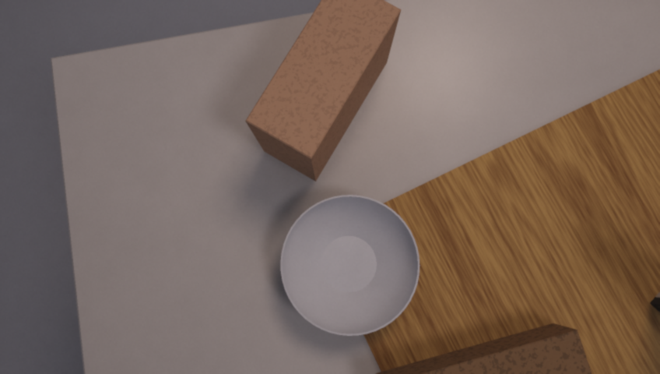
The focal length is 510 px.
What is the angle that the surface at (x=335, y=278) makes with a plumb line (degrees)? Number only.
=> 90
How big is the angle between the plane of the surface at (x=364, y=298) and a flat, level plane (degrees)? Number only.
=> 36
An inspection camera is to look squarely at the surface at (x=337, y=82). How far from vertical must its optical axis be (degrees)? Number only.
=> 0
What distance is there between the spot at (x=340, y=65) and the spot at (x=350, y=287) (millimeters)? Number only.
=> 165
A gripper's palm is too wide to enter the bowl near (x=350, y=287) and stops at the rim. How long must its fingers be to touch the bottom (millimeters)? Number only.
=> 29
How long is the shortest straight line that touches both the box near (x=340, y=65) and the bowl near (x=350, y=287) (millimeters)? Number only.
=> 20
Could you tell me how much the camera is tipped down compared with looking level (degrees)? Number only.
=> 82
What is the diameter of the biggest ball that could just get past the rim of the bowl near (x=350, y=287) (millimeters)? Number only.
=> 96
